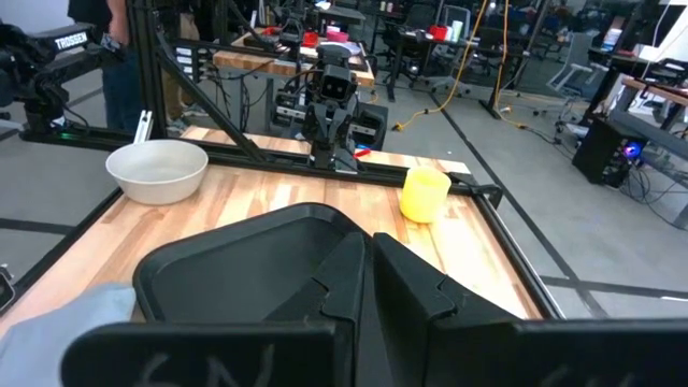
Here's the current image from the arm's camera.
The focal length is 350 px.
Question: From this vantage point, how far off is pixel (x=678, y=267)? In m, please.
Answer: ~2.159 metres

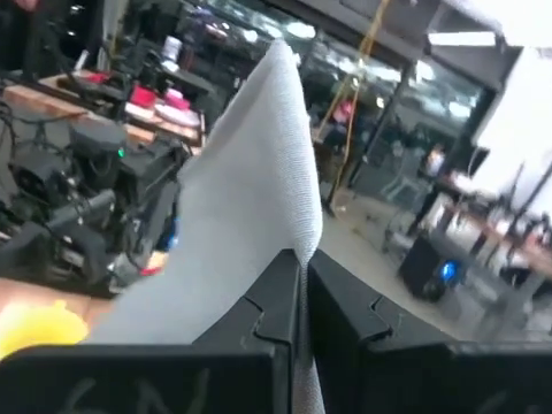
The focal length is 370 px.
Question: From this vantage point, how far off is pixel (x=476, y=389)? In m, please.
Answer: ~0.037 metres

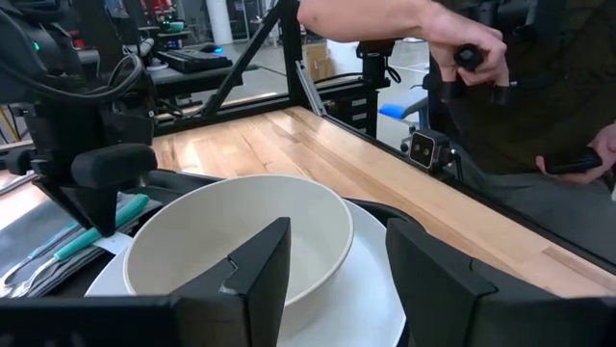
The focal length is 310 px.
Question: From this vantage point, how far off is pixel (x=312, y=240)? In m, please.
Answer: ~0.311 metres

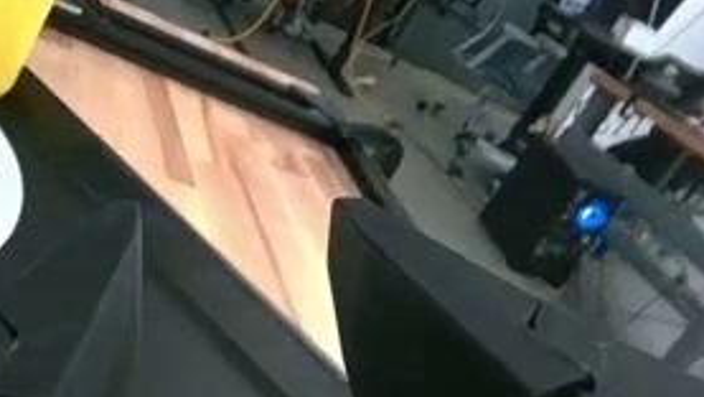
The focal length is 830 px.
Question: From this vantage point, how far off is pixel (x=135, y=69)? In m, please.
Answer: ~0.709 metres

